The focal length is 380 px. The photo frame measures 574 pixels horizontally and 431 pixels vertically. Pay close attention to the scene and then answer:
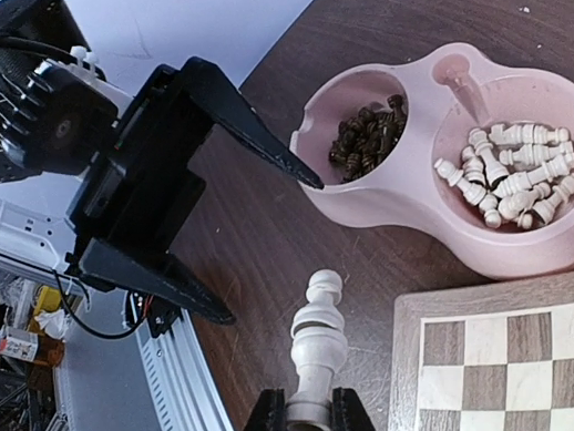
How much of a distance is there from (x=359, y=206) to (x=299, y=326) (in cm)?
21.6

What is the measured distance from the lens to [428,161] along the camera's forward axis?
0.850 ft

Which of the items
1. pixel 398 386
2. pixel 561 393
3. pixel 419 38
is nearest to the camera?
pixel 561 393

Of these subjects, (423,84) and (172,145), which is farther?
(423,84)

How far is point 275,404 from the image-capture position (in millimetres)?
83

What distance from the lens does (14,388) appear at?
8.381 ft

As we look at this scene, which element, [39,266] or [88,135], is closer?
[88,135]

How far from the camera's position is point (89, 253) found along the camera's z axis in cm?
17.0

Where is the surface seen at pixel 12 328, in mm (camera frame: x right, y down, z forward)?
(-639, 265, 689)

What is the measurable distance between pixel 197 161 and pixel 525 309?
1.711 ft

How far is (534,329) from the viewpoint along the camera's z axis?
19.1 centimetres

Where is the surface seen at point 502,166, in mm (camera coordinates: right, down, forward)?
(158, -35, 244)

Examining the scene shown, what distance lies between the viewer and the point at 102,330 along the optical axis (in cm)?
63.5

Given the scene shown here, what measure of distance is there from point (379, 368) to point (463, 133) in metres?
0.20

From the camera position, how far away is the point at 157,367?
1.563 feet

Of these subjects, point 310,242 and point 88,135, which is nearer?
point 88,135

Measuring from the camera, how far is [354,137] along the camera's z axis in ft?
1.15

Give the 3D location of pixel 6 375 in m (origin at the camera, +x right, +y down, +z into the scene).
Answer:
(-2.491, 1.417, 2.485)

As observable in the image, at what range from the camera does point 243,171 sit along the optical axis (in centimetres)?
50.1

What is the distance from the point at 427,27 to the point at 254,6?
324 millimetres

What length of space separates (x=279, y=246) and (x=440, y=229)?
0.19 metres

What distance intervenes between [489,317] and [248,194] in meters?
0.33

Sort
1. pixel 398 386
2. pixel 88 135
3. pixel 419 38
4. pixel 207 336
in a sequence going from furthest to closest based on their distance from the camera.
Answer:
1. pixel 207 336
2. pixel 419 38
3. pixel 398 386
4. pixel 88 135
